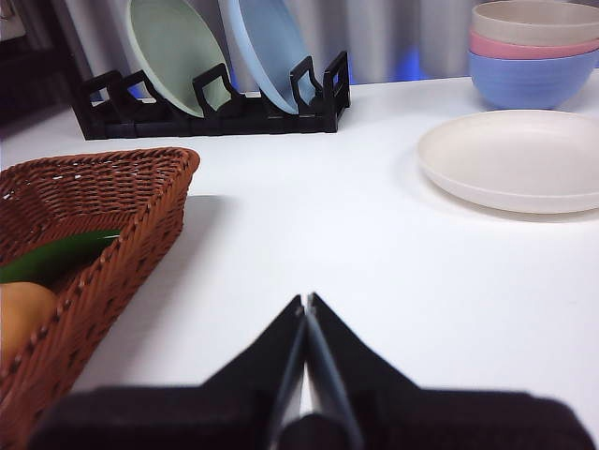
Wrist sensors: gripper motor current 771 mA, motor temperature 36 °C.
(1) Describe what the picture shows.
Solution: A robot gripper points across a white table with a brown woven basket on the left, a black rack holding two plates at the back, and a cream plate and a stack of bowls on the right.
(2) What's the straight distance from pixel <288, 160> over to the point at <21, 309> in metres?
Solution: Around 0.332 meters.
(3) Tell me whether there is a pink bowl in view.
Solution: Yes, there is.
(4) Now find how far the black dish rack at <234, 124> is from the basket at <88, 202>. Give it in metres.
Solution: Around 0.249 meters.
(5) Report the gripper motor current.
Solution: 771 mA.
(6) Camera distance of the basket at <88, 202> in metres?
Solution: Around 0.413 meters.
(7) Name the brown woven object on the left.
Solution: A basket.
